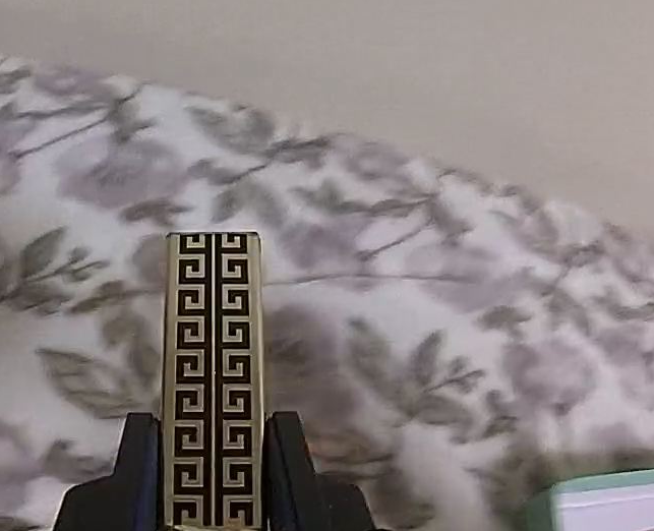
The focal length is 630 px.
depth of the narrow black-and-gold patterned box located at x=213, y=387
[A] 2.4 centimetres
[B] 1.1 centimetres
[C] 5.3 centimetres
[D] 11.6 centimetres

[D] 11.6 centimetres

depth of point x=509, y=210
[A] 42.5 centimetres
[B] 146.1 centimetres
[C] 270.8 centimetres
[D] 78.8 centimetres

[A] 42.5 centimetres

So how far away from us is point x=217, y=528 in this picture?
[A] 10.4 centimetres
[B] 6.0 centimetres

[A] 10.4 centimetres

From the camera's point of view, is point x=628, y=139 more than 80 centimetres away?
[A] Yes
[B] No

[B] No

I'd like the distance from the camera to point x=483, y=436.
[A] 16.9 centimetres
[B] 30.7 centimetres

[B] 30.7 centimetres

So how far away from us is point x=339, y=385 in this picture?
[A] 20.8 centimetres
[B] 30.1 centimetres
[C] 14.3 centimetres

[B] 30.1 centimetres

